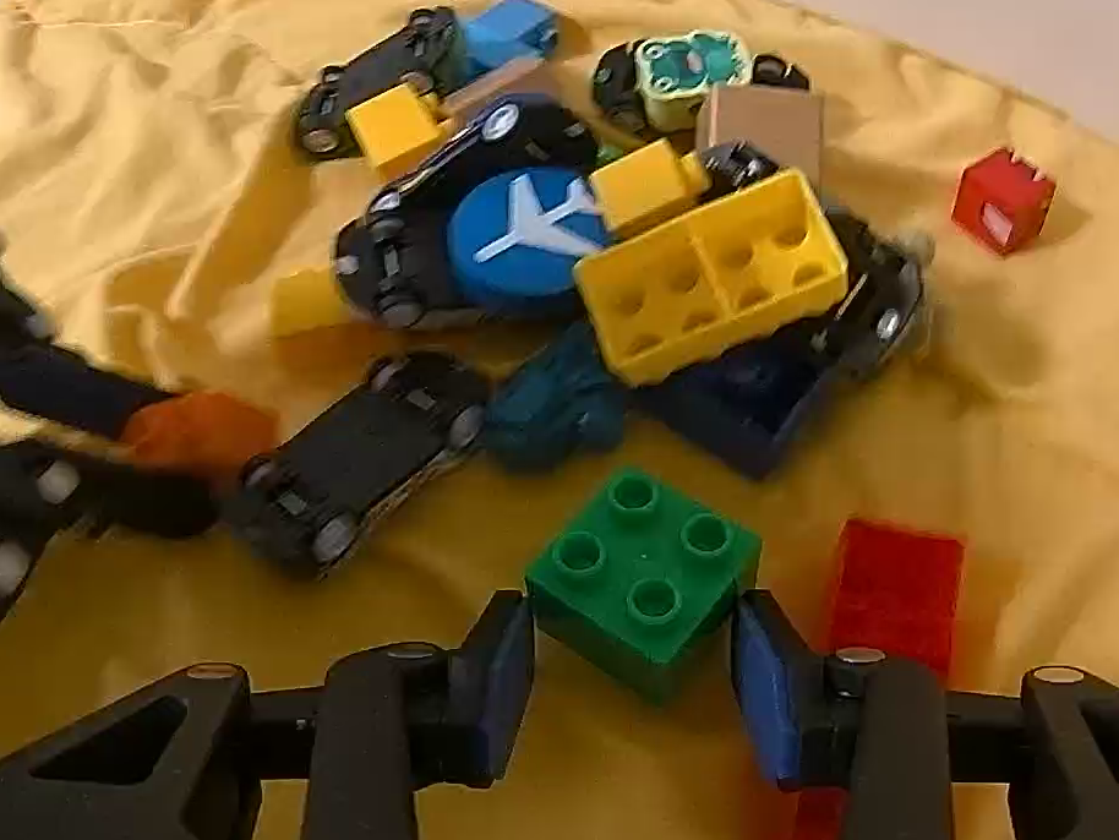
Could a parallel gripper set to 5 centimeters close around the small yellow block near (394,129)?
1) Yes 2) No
1
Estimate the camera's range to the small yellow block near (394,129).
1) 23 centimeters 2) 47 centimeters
1
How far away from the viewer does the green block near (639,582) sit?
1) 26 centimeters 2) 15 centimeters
2
